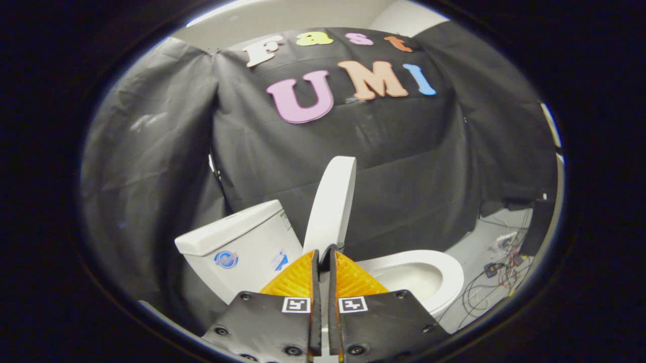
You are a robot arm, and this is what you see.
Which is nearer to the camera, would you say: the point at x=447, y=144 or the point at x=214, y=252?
the point at x=214, y=252
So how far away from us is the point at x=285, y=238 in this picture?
44.3 cm
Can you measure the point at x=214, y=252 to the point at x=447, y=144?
112.0 cm
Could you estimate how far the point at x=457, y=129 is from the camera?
73.9 cm
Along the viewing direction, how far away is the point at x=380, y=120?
68.5 cm
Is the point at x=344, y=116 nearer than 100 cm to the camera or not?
yes
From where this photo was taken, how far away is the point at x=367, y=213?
72.5 cm
